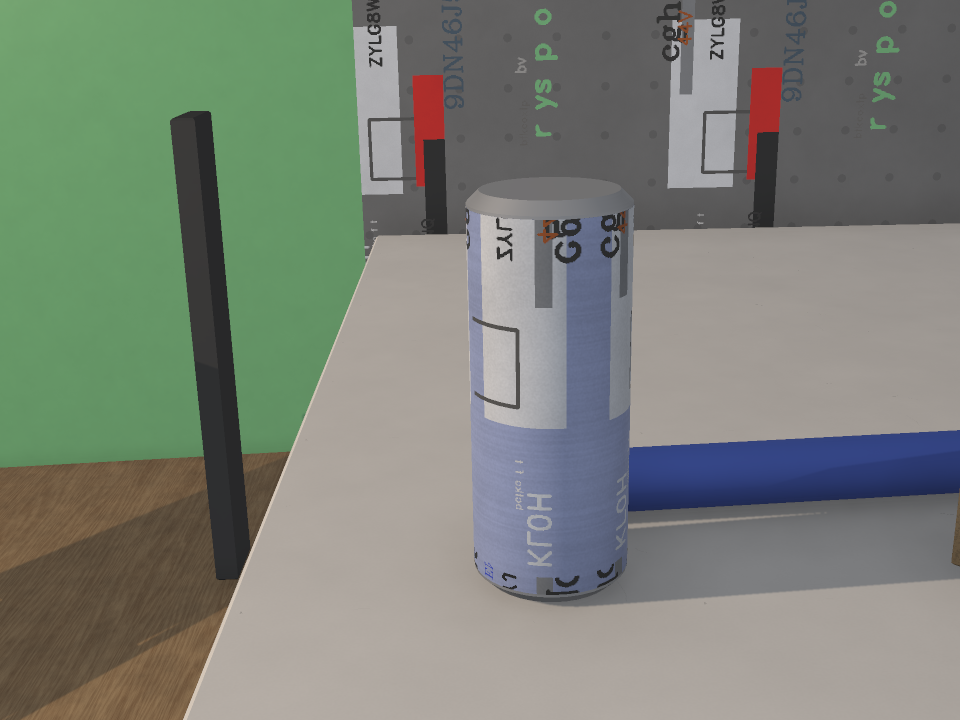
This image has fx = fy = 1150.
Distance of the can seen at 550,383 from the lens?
35.5 cm, roughly.
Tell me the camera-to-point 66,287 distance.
It's about 280.6 cm away.
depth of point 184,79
Depth: 268.6 cm.
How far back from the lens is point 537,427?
Point 537,427 sits about 36.0 cm away.
